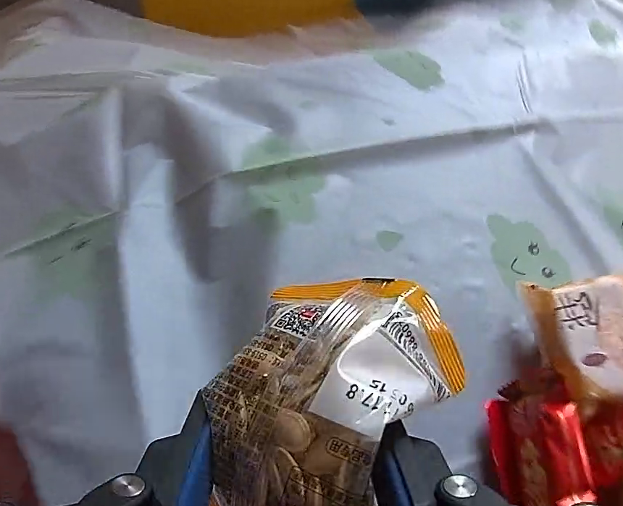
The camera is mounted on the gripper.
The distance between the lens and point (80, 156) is 250 mm.
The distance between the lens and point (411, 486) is 76 mm.
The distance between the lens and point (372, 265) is 204 mm.
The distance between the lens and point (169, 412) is 167 mm.
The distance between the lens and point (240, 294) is 197 mm.
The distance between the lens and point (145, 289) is 196 mm.
